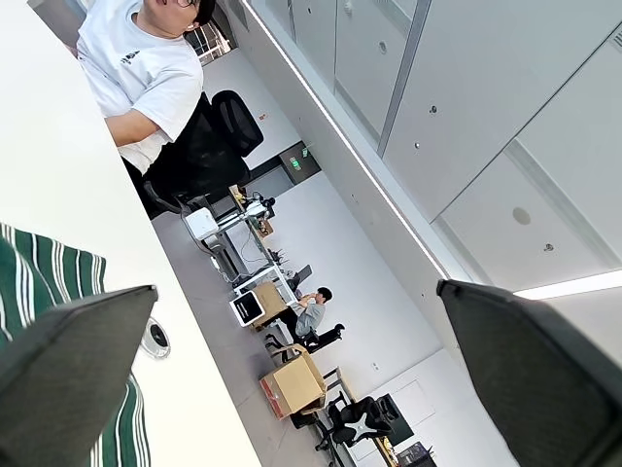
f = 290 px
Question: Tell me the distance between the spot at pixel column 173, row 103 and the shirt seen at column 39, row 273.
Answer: 39.4 inches

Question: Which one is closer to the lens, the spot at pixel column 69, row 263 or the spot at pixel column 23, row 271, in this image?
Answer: the spot at pixel column 23, row 271

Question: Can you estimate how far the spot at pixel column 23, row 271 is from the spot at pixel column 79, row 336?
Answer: 9.8 inches

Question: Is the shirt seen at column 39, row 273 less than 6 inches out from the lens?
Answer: no

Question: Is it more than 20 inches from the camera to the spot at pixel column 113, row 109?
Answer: yes

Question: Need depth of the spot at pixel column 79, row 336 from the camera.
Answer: 2.4 inches

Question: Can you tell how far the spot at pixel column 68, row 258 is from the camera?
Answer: 11.5 inches

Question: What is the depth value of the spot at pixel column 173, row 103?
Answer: 41.2 inches

